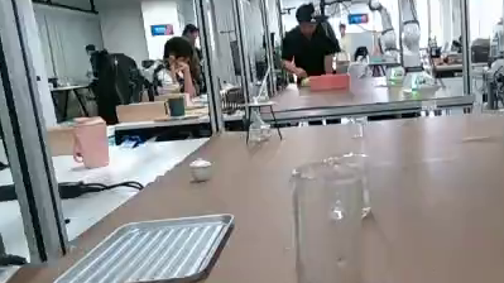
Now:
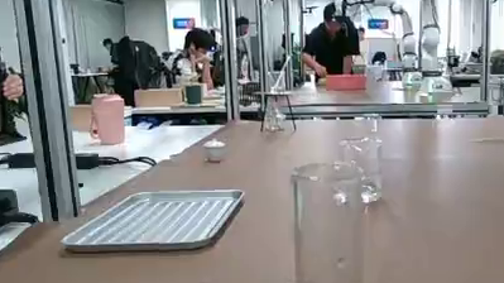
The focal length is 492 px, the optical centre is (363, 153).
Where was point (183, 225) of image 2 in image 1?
[174, 257]
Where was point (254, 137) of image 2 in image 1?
[240, 150]
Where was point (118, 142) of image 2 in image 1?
[102, 164]
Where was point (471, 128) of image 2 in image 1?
[456, 127]
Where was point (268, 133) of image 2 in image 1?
[254, 145]
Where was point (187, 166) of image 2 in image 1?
[174, 189]
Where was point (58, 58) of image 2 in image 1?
[35, 98]
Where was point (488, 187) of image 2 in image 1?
[475, 193]
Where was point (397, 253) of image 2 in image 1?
[388, 274]
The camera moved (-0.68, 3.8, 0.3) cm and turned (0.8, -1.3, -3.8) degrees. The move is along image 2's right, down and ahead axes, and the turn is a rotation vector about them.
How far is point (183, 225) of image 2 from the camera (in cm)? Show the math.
Same point in image 1: (174, 257)
Lens distortion: small
Without the rotation = (174, 257) rotated by (-0.8, 1.3, 3.8) degrees = (180, 251)
Shift in y = 251 − 225 = 26 px
Pixels from centre = 251 − 153 = 98 px
Depth = (focal length × move down − pixels from centre × move ahead) / shift = (492 × 3.8 − 98 × 0.3) / 26 = (1869.6 − 29.4) / 26 = 1840.2 / 26 = 70.8 cm
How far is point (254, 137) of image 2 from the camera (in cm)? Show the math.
Same point in image 1: (240, 150)
Lens distortion: small
Without the rotation = (240, 150) rotated by (-0.8, 1.3, 3.8) degrees = (252, 149)
Shift in y = 149 − 137 = 12 px
Pixels from centre = 149 − 153 = -4 px
Depth = (focal length × move down − pixels from centre × move ahead) / shift = (492 × 3.8 − (-4) × 0.3) / 12 = (1869.6 − (-1.2)) / 12 = 1870.8 / 12 = 155.9 cm
